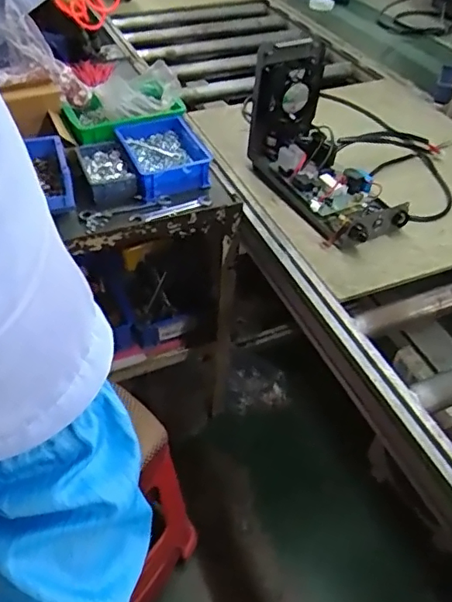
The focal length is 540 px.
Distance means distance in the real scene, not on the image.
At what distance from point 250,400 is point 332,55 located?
112.7cm

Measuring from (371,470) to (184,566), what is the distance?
1.790 feet

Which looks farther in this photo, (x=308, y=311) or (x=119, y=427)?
(x=308, y=311)

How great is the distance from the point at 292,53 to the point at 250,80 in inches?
14.17

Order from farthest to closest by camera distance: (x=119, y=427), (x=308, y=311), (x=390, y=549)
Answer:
(x=390, y=549) → (x=308, y=311) → (x=119, y=427)

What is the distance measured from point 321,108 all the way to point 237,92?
0.793 feet

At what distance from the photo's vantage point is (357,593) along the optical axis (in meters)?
1.495

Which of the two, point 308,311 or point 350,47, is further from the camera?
point 350,47

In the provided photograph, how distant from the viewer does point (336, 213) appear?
1004 millimetres

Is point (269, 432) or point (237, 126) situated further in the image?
point (269, 432)

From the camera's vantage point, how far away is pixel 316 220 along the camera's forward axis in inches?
39.72

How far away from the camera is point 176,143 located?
1.151 meters

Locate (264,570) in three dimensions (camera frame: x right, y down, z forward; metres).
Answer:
(0.093, 0.653, 1.315)

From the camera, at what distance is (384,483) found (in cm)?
143.6

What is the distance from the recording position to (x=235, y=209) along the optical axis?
1076 millimetres

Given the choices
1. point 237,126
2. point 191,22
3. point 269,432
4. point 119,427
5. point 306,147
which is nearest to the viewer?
point 119,427

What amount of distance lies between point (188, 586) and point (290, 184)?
3.095 feet

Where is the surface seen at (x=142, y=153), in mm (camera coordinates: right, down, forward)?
(-181, -319, 1152)

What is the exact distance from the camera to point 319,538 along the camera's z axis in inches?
62.44

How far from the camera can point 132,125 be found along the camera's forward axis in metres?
1.166

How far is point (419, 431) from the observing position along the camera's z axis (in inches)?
27.82

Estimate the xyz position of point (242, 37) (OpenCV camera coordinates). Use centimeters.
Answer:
(5.2, -84.9, 171.2)

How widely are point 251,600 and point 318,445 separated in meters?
0.460
